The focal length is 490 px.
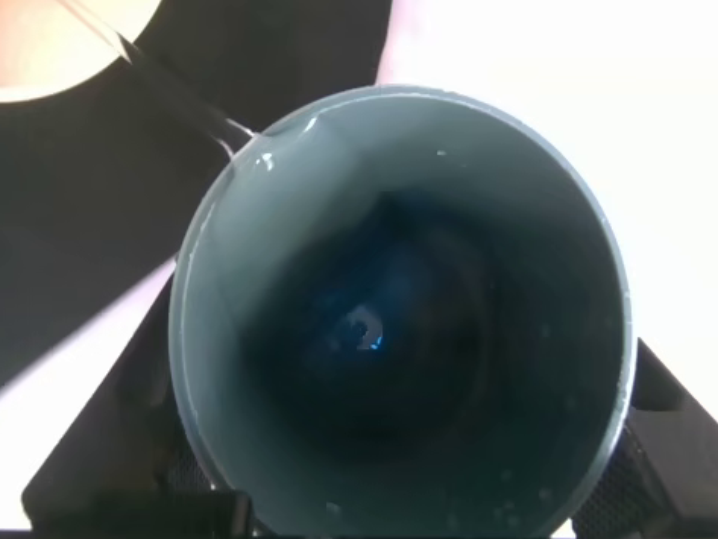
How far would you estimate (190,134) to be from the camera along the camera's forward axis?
1.079 ft

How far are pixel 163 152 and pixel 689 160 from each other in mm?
495

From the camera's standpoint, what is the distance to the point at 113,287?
0.351 metres

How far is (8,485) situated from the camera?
0.372 m

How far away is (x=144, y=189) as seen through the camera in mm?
325

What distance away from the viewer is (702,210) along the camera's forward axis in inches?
19.86

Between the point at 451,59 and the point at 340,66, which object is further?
the point at 451,59

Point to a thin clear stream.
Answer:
(185,96)

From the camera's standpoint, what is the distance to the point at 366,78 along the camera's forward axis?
45.0 cm

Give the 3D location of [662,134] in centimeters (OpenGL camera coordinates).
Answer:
(30.2, 13.4, -50.0)

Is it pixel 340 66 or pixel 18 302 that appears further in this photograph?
pixel 340 66

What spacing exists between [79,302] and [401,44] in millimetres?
355

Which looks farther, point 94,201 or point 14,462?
point 14,462

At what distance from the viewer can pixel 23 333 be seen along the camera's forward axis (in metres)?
0.312

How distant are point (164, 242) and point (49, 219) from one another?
0.289 ft

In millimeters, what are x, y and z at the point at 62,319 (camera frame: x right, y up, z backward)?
(-204, -35, -330)

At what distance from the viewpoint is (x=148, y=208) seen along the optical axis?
0.336 meters

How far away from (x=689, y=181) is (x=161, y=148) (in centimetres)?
49.6
